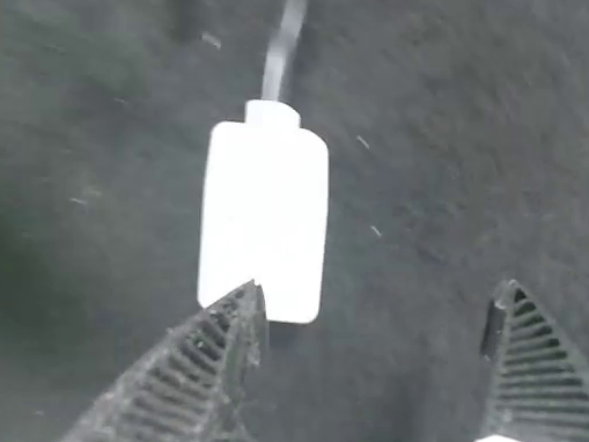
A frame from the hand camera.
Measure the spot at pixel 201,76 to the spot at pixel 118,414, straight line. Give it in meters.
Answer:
0.101
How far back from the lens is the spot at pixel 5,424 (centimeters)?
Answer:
15.1
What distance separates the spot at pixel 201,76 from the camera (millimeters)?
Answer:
156
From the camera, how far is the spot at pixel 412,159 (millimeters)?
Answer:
160
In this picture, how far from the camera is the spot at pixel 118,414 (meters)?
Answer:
0.087
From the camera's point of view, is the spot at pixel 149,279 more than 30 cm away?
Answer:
no
